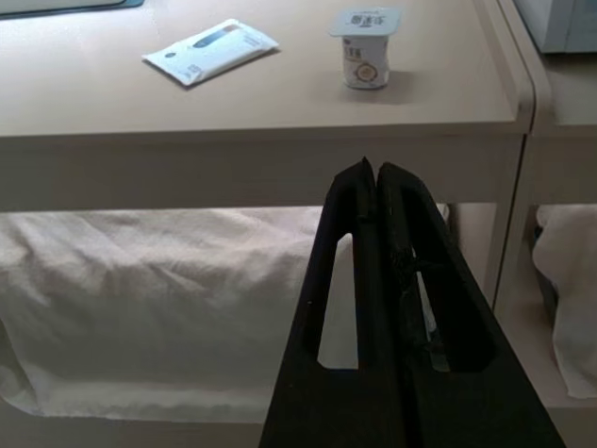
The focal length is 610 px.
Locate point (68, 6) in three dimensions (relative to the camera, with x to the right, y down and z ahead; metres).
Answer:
(-0.298, -0.283, 0.803)

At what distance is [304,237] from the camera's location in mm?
867

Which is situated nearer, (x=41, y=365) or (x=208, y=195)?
(x=208, y=195)

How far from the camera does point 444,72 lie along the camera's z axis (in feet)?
2.00

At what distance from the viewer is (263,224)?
0.91 metres

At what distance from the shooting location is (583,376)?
0.88 metres

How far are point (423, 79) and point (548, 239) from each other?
0.41 metres

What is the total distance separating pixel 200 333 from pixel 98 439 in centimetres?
26.5

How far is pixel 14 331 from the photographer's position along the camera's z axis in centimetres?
94.6

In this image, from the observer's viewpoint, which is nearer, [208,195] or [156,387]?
[208,195]

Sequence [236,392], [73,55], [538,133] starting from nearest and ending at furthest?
[538,133]
[73,55]
[236,392]

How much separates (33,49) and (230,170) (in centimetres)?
31.8

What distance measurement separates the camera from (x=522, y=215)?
24.41 inches

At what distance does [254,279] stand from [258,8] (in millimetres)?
364

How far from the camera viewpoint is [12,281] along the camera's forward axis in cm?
92.3

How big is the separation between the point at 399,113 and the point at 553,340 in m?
0.55

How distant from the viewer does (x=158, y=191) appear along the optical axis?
2.043ft

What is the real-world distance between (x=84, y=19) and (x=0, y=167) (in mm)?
268

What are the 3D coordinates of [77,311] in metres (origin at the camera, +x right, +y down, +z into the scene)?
(-0.330, 0.131, 0.934)

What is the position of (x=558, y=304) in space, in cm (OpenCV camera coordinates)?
(40.0, 12.3, 92.4)

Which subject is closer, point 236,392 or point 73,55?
point 73,55

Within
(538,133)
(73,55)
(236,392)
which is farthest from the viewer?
(236,392)

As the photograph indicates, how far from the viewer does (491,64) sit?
0.61 m
